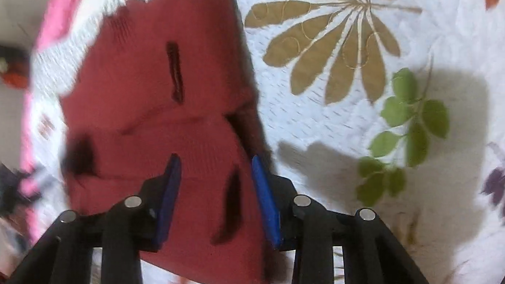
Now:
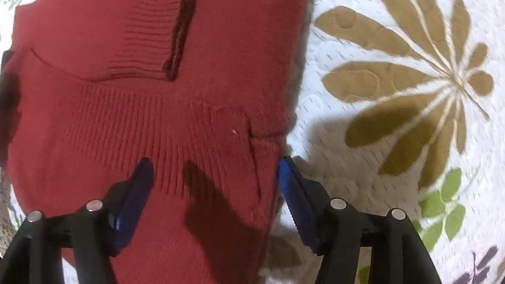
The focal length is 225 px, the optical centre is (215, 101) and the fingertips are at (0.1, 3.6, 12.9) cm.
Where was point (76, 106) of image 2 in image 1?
[129, 147]
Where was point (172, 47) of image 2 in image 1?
[174, 83]
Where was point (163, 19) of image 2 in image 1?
[161, 68]
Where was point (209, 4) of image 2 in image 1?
[183, 45]
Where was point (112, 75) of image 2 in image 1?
[144, 118]
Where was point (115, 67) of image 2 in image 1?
[144, 112]
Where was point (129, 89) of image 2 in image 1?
[158, 121]
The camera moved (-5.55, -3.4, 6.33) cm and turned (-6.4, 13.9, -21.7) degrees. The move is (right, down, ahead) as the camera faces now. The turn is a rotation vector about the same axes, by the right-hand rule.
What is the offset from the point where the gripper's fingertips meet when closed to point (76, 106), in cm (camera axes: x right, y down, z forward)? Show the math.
In image 1: (129, 147)
Lens distortion: large, but it has little effect on this depth
With the camera's turn undone = (129, 147) rotated by (6.4, -13.9, 21.7) degrees = (53, 76)
Parallax in y = 76 - 106 = -30 px
Pixels from centre = 76 - 101 = -25 px
Depth = (focal length · move down - pixels from centre · move ahead) / parallax = (225 · (-3.4) - (-25) · 6.33) / (-30) = (-765 - (-158.25)) / (-30) = -606.75 / (-30) = 20.2 cm
Right of the camera ≈ -14.5 cm
Down from the camera ≈ 0.5 cm
Offset = (right, down, depth) - fingertips = (-14.5, 0.5, 20.2) - (0.1, 3.6, 12.9) = (-14.6, -3.1, 7.3) cm
If I closed now, would that point be between the fingertips? no
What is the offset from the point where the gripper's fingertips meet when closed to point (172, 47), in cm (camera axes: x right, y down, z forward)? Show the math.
In image 1: (174, 83)
Lens distortion: small
With the camera's turn undone = (174, 83) rotated by (6.4, -13.9, 21.7) degrees = (130, 29)
Parallax in x = 130 - 172 = -42 px
Pixels from centre = 130 - 215 = -85 px
Depth = (focal length · move right - pixels from centre · move ahead) / parallax = (225 · (-5.55) - (-85) · 6.33) / (-42) = (-1248.75 - (-538.05)) / (-42) = -710.7 / (-42) = 16.9 cm
Right of the camera ≈ -3.4 cm
Down from the camera ≈ -4.2 cm
Offset = (right, down, depth) - fingertips = (-3.4, -4.2, 16.9) - (0.1, 3.6, 12.9) = (-3.5, -7.8, 4.0) cm
If I closed now, would that point be between the fingertips? no
